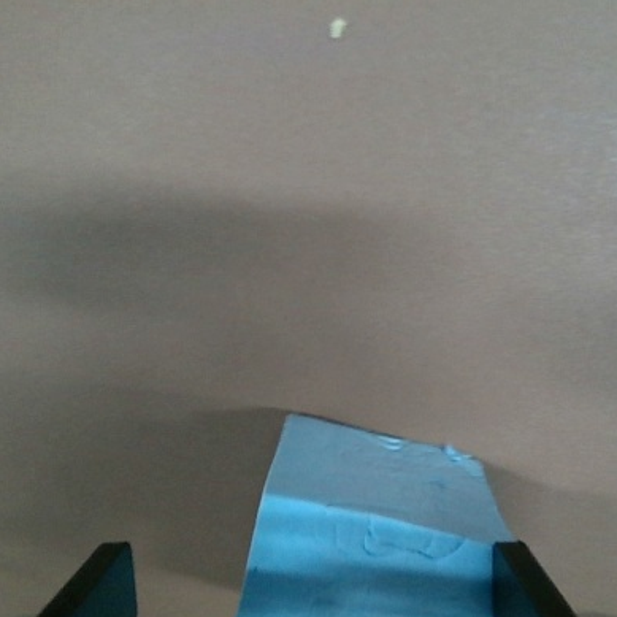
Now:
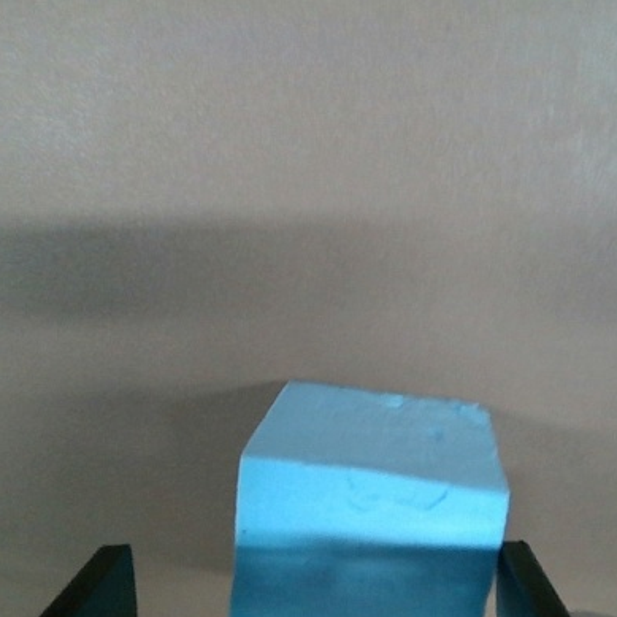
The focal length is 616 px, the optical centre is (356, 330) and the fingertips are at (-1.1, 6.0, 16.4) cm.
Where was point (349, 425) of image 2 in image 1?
[356, 467]
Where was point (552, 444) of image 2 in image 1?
[543, 500]
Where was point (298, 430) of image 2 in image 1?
[310, 469]
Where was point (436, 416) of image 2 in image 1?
[435, 463]
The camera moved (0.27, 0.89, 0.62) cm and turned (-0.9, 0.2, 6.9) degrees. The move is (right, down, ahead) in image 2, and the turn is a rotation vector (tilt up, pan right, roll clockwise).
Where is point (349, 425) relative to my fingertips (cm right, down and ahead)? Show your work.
Same point in image 1: (356, 467)
Lens distortion: small
Without the rotation = (356, 467) rotated by (0.9, -0.2, -6.9) degrees = (370, 456)
Shift in y = 456 - 425 = 31 px
Pixels from centre = 456 - 330 = 126 px
Depth = (focal length * move down - pixels from centre * move ahead) / shift = (616 * 0.89 - 126 * 0.62) / 31 = (548.24 - 78.12) / 31 = 470.12 / 31 = 15.2 cm
Right of the camera = (x - centre x) * depth / focal length = (349 - 356) * 15.2 / 616 = -0.2 cm
Down from the camera = (y - centre y) * depth / focal length = (425 - 330) * 15.2 / 616 = 2.3 cm
Offset = (right, down, depth) - fingertips = (-0.2, 2.3, 15.2) - (-1.1, 6.0, 16.4) = (0.9, -3.7, -1.2) cm
Between the fingers? no
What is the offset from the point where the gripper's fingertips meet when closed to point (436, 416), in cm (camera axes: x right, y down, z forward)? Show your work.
Same point in image 1: (435, 463)
Lens distortion: small
Without the rotation = (435, 463) rotated by (0.9, -0.2, -6.9) degrees = (447, 443)
Shift in y = 443 - 416 = 27 px
Pixels from centre = 443 - 330 = 113 px
Depth = (focal length * move down - pixels from centre * move ahead) / shift = (616 * 0.89 - 113 * 0.62) / 27 = (548.24 - 70.06) / 27 = 478.18 / 27 = 17.7 cm
Right of the camera = (x - centre x) * depth / focal length = (436 - 356) * 17.7 / 616 = 2.3 cm
Down from the camera = (y - centre y) * depth / focal length = (416 - 330) * 17.7 / 616 = 2.5 cm
Offset = (right, down, depth) - fingertips = (2.3, 2.5, 17.7) - (-1.1, 6.0, 16.4) = (3.4, -3.5, 1.3) cm
Between the fingers? no
